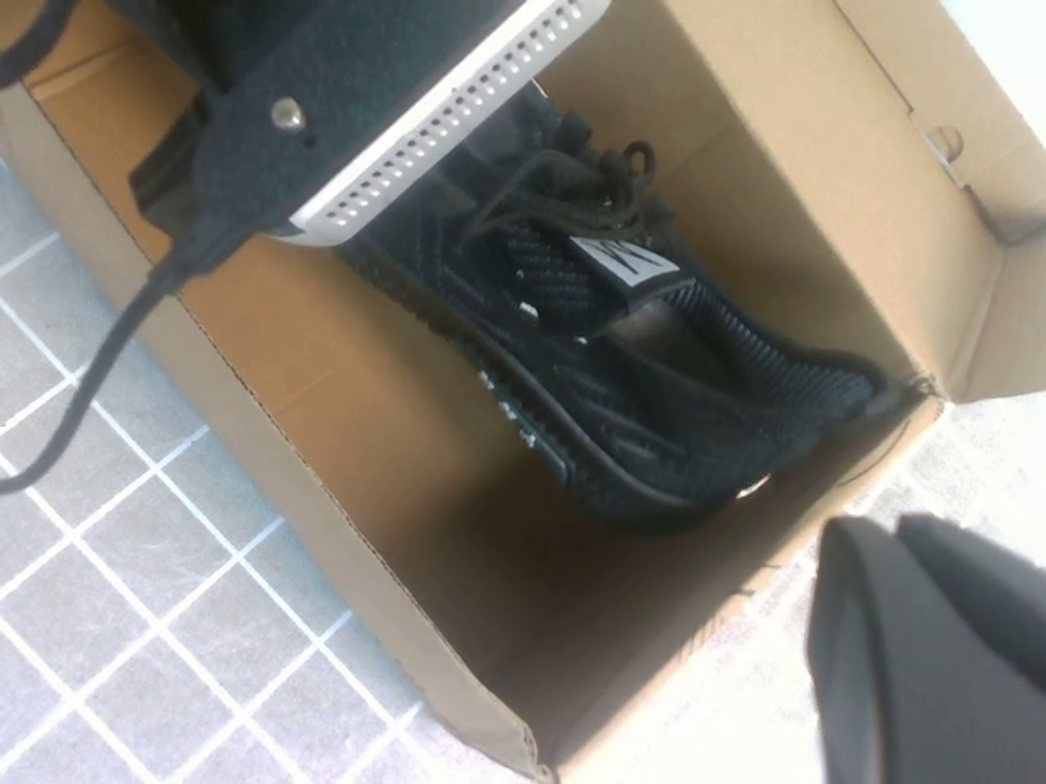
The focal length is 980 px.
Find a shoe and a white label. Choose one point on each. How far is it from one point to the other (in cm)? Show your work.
Shoe: at (535, 252), depth ≈ 30.1 cm
White label: at (630, 262), depth ≈ 29.1 cm
Difference across the image ≈ 2.8 cm
Depth difference = 30.1 - 29.1 = 1.0 cm
Straight-line distance = sqrt(difference across the image^2 + depth difference^2) = sqrt(2.8^2 + 1.0^2) = 3.0 cm
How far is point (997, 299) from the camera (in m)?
0.450
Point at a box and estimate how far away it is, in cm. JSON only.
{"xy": [543, 628], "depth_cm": 43.2}
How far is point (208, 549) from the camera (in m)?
0.400
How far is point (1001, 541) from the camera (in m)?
0.535
